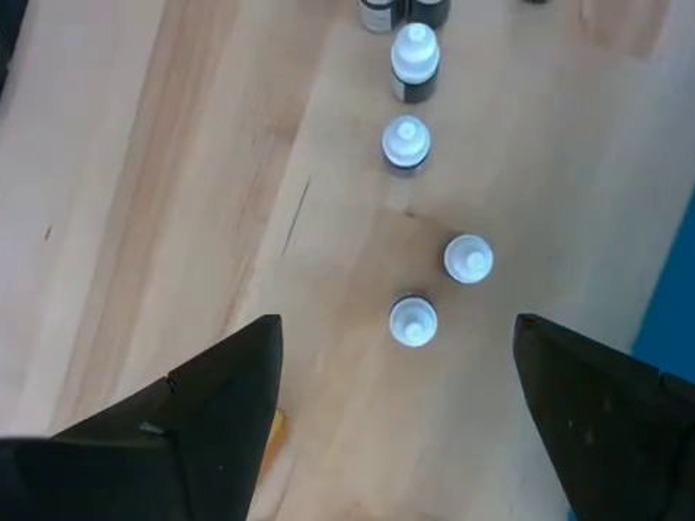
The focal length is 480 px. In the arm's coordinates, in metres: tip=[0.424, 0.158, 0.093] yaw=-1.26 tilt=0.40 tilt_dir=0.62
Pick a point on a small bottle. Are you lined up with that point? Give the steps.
Small bottle: at (414, 53)
Where the gripper would land: (416, 317)
Offset right in the picture ≈ -0.001 m
Offset up in the picture ≈ 0.093 m
Picture right, in the arm's axes = (cos(yaw), sin(yaw)) = (cos(-1.26), sin(-1.26)) = (0.306, -0.952)
Picture up, in the arm's axes = (-sin(yaw), cos(yaw)) = (0.952, 0.306)
Move = offset right * picture right + offset up * picture up = -0.001 * (0.306, -0.952) + 0.093 * (0.952, 0.306) = (0.088, 0.029) m
Target = tip + move = (0.424, 0.158) + (0.088, 0.029) = (0.512, 0.187) m
Distance to move = sqrt(0.088^2 + 0.029^2) = 0.093 m
Lined up (within 0.02 m)? 0.093 >= 0.02, so no
